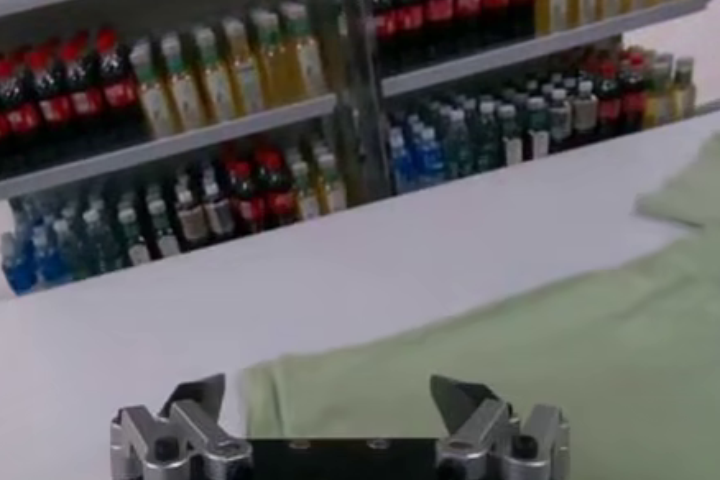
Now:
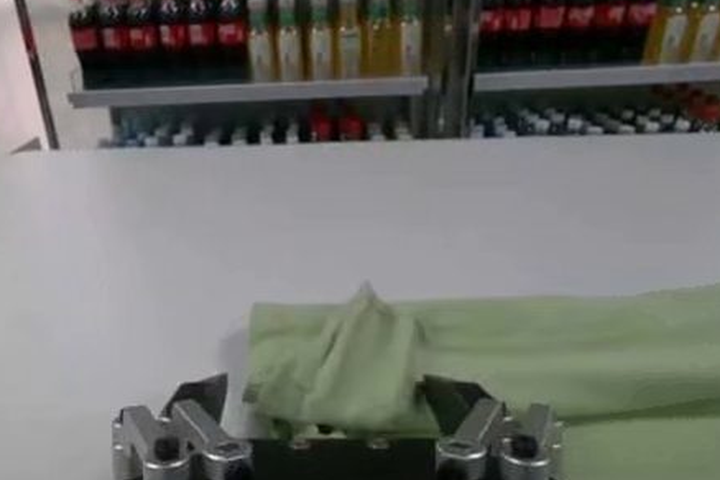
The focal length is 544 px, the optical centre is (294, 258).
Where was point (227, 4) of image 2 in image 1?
[108, 64]
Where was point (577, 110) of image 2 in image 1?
[485, 91]
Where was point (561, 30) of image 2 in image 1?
[453, 20]
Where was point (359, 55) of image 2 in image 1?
[259, 86]
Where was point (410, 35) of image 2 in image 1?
[307, 55]
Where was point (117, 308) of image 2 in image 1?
out of view
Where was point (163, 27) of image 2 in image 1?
[43, 102]
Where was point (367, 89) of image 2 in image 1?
[276, 119]
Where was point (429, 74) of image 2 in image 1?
[336, 90]
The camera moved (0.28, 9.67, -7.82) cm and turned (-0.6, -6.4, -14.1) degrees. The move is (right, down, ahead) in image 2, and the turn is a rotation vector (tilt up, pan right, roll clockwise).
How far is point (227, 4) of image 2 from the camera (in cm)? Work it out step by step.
Match in image 1: (108, 64)
Lens distortion: small
Without the rotation = (108, 64) rotated by (0.6, 6.4, 14.1) degrees = (224, 31)
Shift in y = 31 - 4 = 27 px
Pixels from centre = 31 - 258 = -227 px
Depth = (focal length · move down - pixels from centre · move ahead) / shift = (544 · 9.67 - (-227) · (-7.82)) / 27 = (5260.48 - 1775.14) / 27 = 3485.34 / 27 = 129.1 cm
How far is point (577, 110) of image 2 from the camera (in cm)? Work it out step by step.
Match in image 1: (485, 91)
Lens distortion: small
Without the rotation = (485, 91) rotated by (0.6, 6.4, 14.1) degrees = (595, 138)
Shift in y = 138 - 110 = 28 px
Pixels from centre = 138 - 258 = -120 px
Depth = (focal length · move down - pixels from centre · move ahead) / shift = (544 · 9.67 - (-120) · (-7.82)) / 28 = (5260.48 - 938.4) / 28 = 4322.08 / 28 = 154.4 cm
